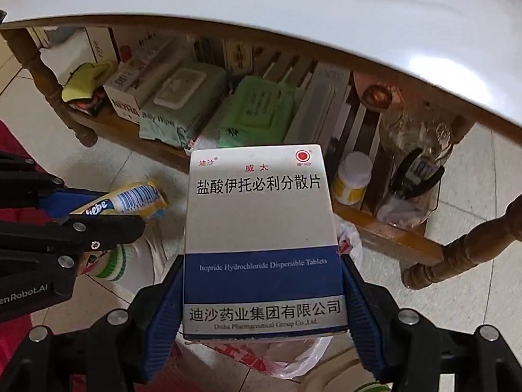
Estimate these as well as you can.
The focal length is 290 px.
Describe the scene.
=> A black gripper holds a white and blue medicine box above a tiled floor. Behind it is a table with a white top and a low slatted shelf holding packs of wipes, boxes and bottles. Another black robotic arm or gripper reaches in from the left, next to a yellow and blue package.
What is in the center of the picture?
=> It is a white and blue medicine box with Chinese and English text.
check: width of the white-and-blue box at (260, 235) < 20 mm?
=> No.
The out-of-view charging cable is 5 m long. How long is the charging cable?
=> The charging cable is 5 m long.
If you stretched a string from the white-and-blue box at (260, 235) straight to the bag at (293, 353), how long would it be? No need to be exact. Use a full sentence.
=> A straight line from the white-and-blue box at (260, 235) to the bag at (293, 353) would be 293 mm long.
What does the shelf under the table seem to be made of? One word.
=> Wood
